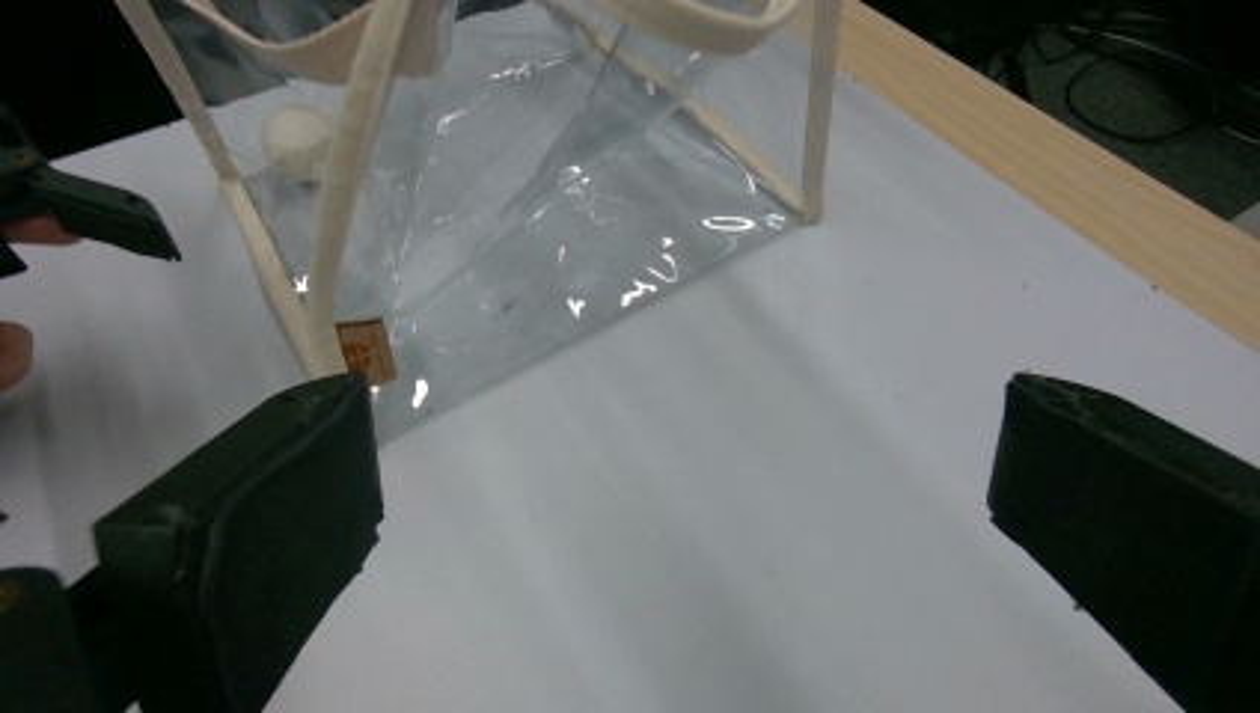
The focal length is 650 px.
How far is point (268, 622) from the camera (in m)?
0.064
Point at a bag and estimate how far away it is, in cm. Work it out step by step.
Pixel: (491, 170)
Edge pixels: (239, 219), (809, 219)
Span in pixels = 809 - 239 = 570 px
Actual span ~ 29.8 cm
Depth = focal length * actual span / span in pixels = 650 * 29.8 / 570 = 34.0 cm
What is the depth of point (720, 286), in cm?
30.7
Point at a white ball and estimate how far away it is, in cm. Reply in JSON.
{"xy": [298, 129], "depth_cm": 37.7}
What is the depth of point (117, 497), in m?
0.259
